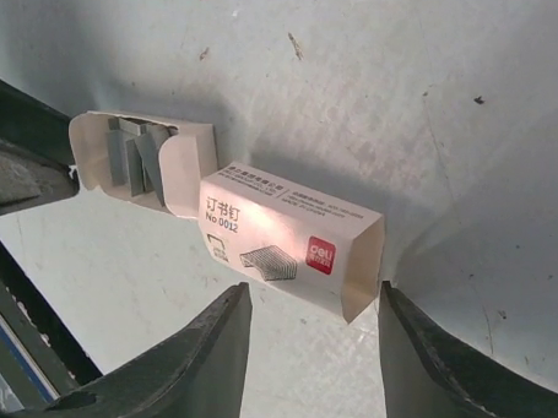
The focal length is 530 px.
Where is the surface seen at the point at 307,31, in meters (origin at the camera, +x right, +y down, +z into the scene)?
(0.008, -0.047, 0.141)

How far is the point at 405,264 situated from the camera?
143 mm

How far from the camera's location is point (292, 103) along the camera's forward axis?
15.2 cm

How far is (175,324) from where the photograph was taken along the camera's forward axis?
238mm

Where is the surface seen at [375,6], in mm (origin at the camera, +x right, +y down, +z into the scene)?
(23, -48, 126)

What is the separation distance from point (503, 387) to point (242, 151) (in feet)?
0.384

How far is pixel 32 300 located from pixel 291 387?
23.0cm

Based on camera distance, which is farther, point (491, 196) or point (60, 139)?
point (60, 139)

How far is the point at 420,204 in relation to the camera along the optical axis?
0.134 m

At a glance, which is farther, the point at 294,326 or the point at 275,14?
the point at 294,326

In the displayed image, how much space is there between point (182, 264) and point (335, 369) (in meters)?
0.079

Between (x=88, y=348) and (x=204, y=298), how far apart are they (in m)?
0.135

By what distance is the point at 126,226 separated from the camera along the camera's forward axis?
238 millimetres

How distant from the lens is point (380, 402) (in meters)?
0.167

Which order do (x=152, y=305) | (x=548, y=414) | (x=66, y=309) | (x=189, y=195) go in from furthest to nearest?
(x=66, y=309) > (x=152, y=305) > (x=189, y=195) > (x=548, y=414)

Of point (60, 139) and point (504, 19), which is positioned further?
point (60, 139)

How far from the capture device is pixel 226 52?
164 millimetres

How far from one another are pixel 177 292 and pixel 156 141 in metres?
0.074

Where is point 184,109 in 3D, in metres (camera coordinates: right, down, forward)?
(-0.032, -0.034, 0.185)

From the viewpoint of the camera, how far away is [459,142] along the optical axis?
0.122 metres

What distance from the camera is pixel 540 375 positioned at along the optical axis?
0.413 ft

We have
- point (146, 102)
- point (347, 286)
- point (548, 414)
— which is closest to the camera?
point (548, 414)

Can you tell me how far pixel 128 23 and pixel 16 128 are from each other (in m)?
0.064
